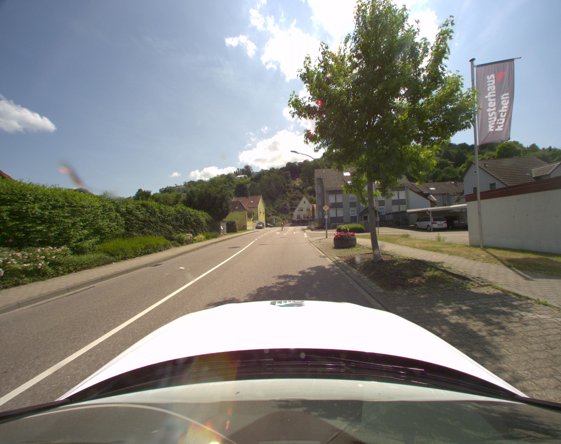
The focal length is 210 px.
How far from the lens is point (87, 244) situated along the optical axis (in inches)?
347

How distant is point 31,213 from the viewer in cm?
685

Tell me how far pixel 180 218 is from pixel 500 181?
121 ft

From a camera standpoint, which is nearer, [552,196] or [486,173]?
[552,196]

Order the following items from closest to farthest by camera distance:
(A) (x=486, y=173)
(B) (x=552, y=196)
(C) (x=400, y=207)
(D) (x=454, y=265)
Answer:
(D) (x=454, y=265), (B) (x=552, y=196), (A) (x=486, y=173), (C) (x=400, y=207)

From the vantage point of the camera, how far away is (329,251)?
33.5 ft

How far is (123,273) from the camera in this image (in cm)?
739

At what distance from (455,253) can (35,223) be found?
47.2 feet

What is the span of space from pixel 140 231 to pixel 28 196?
6283 millimetres

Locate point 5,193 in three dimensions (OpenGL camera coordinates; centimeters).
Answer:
(-850, 82, -639)

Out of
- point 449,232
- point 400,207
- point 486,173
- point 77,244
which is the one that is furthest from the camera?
point 400,207

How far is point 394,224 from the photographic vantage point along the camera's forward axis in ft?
109

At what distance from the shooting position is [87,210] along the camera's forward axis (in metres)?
8.75

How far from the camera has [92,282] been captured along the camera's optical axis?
6.27 m

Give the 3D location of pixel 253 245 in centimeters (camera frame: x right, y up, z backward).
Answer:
(-212, -170, -1443)

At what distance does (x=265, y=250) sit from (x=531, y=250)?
1035 centimetres

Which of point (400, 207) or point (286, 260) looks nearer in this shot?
point (286, 260)

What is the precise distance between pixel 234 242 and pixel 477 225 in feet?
52.6

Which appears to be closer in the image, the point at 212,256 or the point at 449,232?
the point at 212,256

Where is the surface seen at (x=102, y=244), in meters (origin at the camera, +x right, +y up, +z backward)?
(-8.54, -1.08, -9.85)

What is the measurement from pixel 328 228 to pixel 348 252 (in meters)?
28.1

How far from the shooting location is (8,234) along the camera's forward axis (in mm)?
6397

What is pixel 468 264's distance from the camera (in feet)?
18.5
